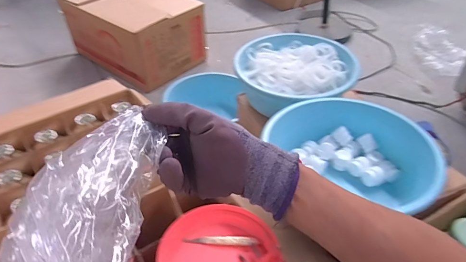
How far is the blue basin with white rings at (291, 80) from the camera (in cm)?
105.9
